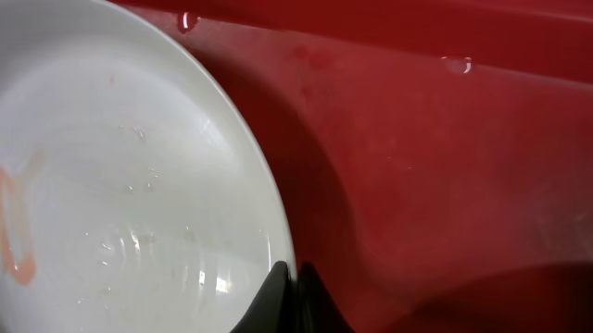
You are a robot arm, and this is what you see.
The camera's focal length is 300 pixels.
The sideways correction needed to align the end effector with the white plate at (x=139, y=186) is 60 mm to the left.
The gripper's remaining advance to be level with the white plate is 30 mm.
